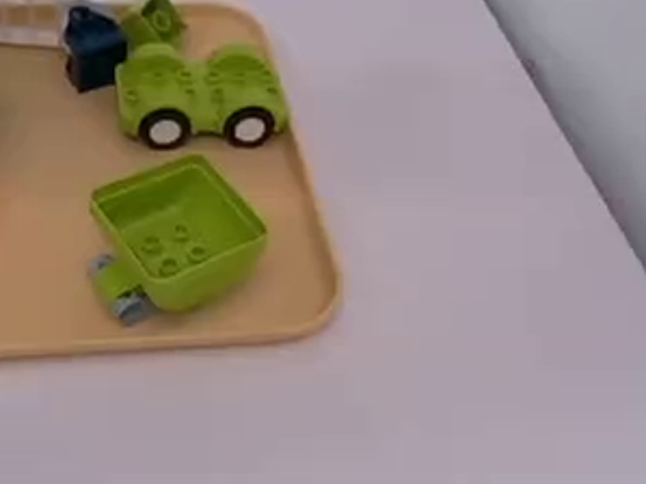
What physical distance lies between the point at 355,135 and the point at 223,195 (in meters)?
0.14

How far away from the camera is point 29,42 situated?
513 millimetres

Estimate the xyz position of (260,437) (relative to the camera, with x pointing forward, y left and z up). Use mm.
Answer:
(370, 28, -86)

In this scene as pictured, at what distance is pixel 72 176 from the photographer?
450 millimetres

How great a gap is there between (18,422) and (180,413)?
7.1cm

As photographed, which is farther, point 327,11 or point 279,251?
point 327,11

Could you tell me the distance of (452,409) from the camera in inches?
15.79

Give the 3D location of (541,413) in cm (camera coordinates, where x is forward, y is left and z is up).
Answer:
(40.9, -10.1, -8.1)

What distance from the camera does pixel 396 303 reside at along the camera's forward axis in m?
0.44

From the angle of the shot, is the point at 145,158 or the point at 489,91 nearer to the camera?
the point at 145,158

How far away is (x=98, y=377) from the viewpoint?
0.37 metres

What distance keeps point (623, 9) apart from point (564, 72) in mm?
66

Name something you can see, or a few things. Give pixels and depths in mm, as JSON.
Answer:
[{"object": "green open-topped block", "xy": [180, 232], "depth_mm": 409}]

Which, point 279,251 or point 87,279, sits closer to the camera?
point 87,279

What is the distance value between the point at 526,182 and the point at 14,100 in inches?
12.02

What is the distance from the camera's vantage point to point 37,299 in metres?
0.39

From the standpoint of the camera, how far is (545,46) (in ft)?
2.03

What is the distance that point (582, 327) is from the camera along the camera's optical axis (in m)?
0.45
